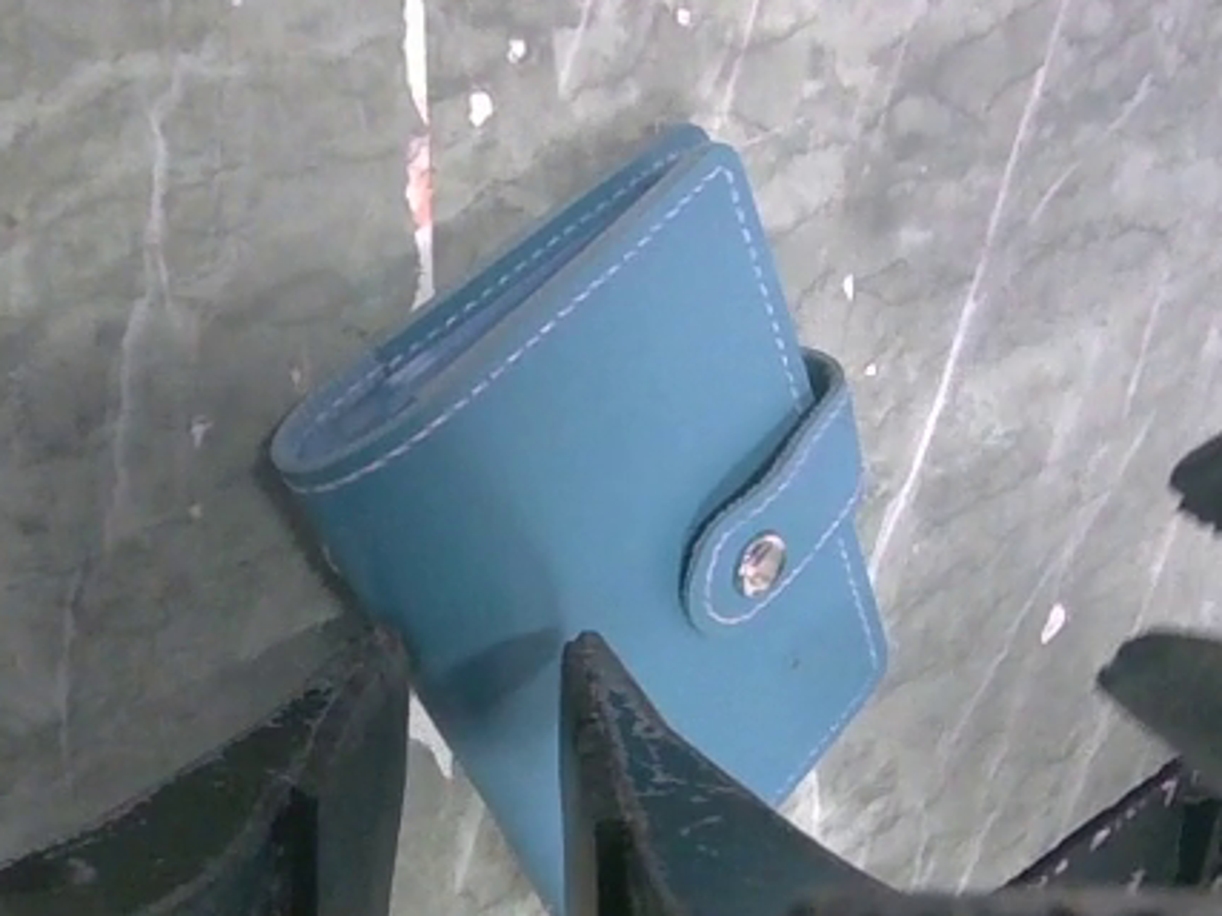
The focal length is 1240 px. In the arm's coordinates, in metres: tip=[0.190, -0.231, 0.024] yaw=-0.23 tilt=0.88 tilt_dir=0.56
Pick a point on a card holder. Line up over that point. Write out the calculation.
Card holder: pixel (573, 468)
Where the gripper would land: (463, 638)
Gap right in the image ≈ 0.016 m
Gap up in the image ≈ 0.019 m
Image right, in the arm's axes = (cos(yaw), sin(yaw)) = (cos(-0.23), sin(-0.23)) = (0.974, -0.228)
Image up, in the arm's axes = (-sin(yaw), cos(yaw)) = (0.228, 0.974)
Move = gap right × image right + gap up × image up = 0.016 × (0.974, -0.228) + 0.019 × (0.228, 0.974) = (0.020, 0.015) m
Goal = tip + move = (0.190, -0.231) + (0.020, 0.015) = (0.210, -0.216) m
Length of the move = √(0.020² + 0.015²) = 0.025 m
Lined up to begin with (within 0.02 m)? 0.025 ≥ 0.02, so no
